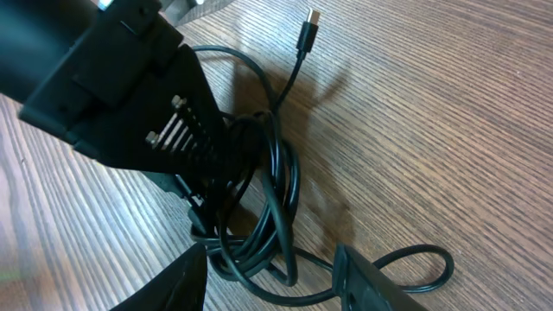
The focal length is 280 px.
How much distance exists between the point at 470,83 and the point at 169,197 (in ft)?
0.681

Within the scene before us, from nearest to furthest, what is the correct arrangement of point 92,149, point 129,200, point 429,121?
1. point 92,149
2. point 429,121
3. point 129,200

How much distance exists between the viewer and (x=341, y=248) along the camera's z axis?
0.091 m

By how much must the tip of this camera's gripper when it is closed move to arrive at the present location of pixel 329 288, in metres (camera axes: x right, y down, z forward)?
(0.031, 0.038, 0.058)

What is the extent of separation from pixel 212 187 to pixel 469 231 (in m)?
0.138

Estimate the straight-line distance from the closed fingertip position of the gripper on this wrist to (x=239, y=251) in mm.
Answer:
63

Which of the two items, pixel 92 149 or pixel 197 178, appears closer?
pixel 92 149

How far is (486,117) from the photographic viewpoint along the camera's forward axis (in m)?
0.147

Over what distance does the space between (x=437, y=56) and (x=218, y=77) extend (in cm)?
15.3

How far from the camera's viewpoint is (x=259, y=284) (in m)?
0.169

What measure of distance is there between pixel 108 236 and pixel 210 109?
0.153 meters

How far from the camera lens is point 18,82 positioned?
10.7cm

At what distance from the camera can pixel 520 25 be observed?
0.501 ft

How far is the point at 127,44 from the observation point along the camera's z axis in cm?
10.4

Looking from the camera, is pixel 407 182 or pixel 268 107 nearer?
pixel 407 182

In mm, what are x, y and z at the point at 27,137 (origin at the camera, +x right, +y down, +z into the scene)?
(-267, -19, 301)

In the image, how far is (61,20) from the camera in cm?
10.6

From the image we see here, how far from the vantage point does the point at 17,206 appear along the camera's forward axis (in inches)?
10.83

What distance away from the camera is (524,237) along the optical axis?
0.129 m

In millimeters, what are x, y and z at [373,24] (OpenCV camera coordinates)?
(66, -87, 185)

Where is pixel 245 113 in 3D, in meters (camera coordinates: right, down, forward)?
(-0.020, -0.030, 0.203)

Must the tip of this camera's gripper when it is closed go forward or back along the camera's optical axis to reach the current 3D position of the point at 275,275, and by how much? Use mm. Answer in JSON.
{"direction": "forward", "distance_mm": 68}

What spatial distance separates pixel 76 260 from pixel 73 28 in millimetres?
200

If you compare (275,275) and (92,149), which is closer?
(92,149)

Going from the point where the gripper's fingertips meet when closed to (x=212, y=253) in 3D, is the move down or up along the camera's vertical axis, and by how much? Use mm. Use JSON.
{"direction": "down", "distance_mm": 23}

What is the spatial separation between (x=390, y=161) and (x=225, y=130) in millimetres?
95

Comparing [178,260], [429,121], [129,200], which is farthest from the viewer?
[129,200]
